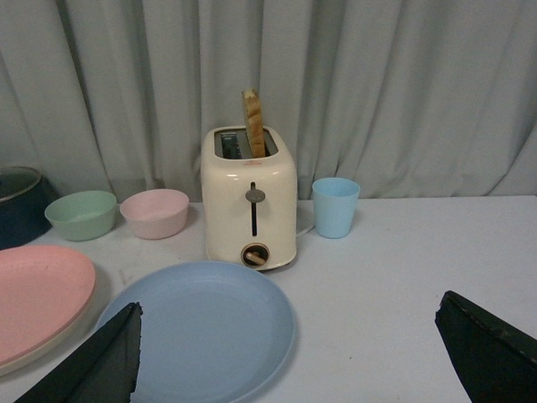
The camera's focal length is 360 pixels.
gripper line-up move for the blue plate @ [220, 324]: 1.6 inches to the left, then 10.1 inches down
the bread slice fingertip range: 17.3 inches
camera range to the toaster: 17.6 inches
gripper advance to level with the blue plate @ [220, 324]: 9.6 inches
